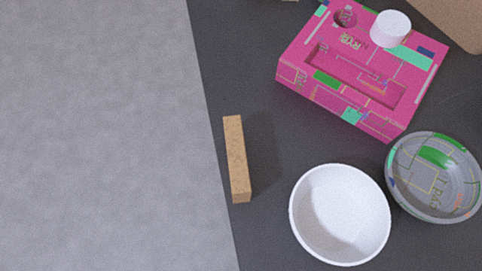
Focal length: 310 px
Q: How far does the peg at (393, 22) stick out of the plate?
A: 20 millimeters.
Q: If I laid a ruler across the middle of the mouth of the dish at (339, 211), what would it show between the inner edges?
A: 89 millimeters.
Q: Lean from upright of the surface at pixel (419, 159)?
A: 90 deg.
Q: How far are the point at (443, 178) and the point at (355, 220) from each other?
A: 110 millimeters.
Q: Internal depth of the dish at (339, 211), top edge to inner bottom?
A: 37 millimeters.
